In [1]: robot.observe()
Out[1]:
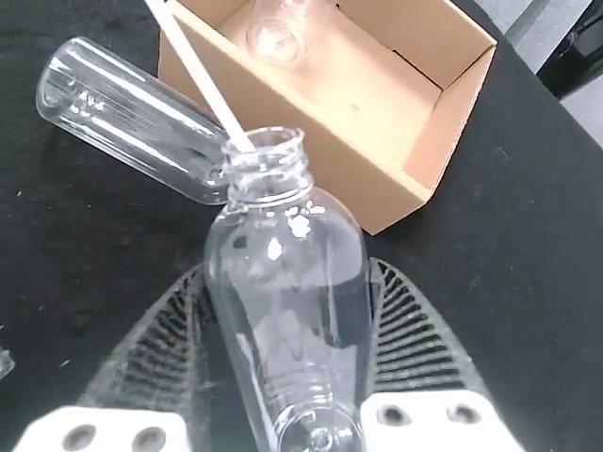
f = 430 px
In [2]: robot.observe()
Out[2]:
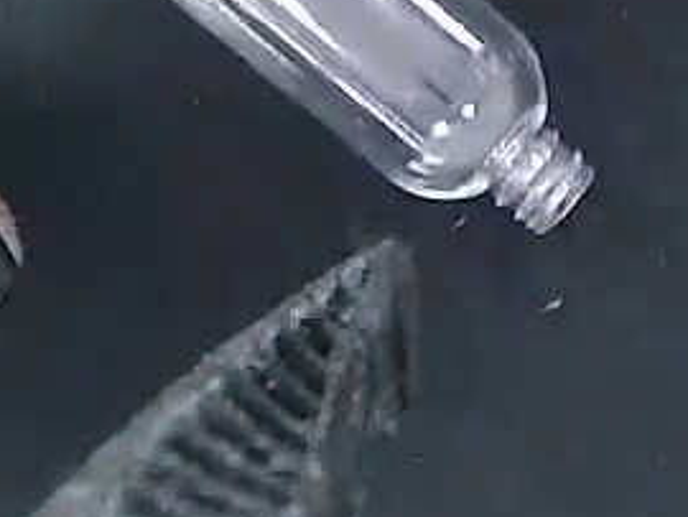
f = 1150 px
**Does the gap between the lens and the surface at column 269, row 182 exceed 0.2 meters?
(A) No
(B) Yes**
(B) Yes

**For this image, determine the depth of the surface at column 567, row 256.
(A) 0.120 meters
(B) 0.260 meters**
(B) 0.260 meters

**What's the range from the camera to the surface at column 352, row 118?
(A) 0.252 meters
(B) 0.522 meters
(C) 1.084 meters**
(A) 0.252 meters

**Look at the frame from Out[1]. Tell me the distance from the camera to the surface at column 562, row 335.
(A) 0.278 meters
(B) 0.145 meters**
(A) 0.278 meters

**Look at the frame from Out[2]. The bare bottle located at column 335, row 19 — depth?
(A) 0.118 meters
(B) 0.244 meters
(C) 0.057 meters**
(B) 0.244 meters

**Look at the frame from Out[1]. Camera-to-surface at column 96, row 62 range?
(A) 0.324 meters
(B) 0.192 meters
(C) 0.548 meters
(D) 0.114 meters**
(B) 0.192 meters

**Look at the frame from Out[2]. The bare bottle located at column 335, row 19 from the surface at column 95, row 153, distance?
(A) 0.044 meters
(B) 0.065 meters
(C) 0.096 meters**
(B) 0.065 meters

